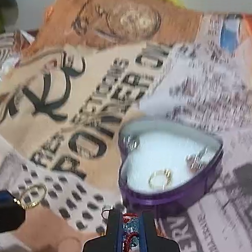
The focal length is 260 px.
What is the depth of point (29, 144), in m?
0.273
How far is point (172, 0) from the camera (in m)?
1.190
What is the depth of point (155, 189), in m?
0.210
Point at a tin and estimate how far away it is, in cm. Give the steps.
Location: (196, 189)
Opposite edges: (121, 158), (214, 179)
Span in the image = sqrt((214 - 121)**2 + (179 - 158)**2) = 95 px
Real span ~ 8.4 cm
Distance from the camera = focal length * real span / span in the image = 260 * 8.4 / 95 = 23.0 cm
